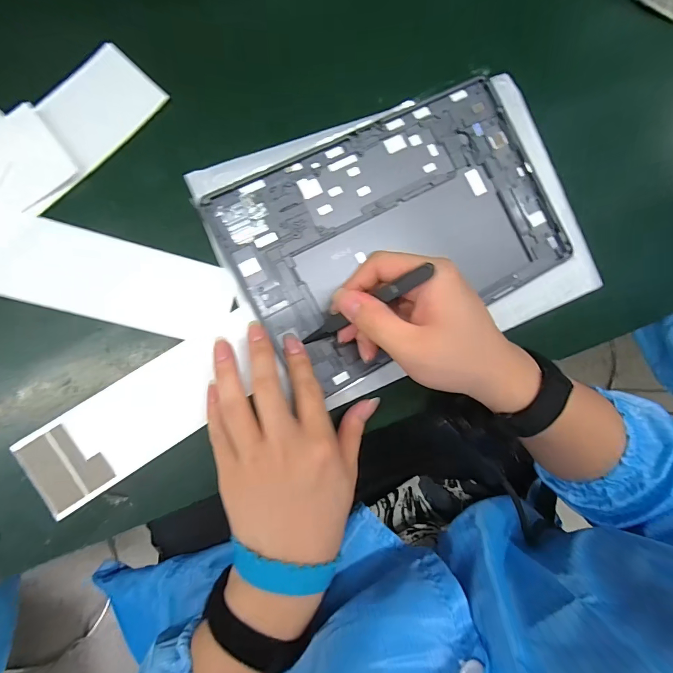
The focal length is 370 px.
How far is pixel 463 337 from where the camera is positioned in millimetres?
228

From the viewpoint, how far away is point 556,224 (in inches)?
12.38

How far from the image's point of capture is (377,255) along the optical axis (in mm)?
229

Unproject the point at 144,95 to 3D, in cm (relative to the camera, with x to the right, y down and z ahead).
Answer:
(-13.7, -17.3, 26.7)

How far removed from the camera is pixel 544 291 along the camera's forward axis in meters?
0.31

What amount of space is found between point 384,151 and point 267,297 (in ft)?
0.49

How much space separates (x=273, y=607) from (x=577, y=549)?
0.664 ft

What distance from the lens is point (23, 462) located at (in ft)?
0.80

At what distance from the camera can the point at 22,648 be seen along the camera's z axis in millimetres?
812

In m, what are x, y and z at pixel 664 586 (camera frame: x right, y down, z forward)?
(0.171, 0.130, 0.195)

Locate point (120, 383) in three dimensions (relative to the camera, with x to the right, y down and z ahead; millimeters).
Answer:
(-148, 32, 255)

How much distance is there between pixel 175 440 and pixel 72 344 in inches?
3.68

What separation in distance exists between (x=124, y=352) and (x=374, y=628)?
227 millimetres

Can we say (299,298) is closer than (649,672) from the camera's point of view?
No

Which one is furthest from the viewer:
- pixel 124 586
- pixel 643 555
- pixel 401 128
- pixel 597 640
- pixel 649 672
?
pixel 124 586

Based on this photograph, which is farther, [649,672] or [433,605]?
[433,605]

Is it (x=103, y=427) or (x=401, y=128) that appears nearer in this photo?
(x=103, y=427)

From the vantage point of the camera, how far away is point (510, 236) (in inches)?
12.28

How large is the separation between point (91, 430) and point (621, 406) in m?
0.37

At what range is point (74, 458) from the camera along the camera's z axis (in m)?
0.25

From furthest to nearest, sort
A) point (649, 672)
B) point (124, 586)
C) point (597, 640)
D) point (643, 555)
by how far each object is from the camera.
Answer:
point (124, 586) → point (643, 555) → point (597, 640) → point (649, 672)

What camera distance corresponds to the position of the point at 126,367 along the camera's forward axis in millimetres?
256

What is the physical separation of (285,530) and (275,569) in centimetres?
2.3
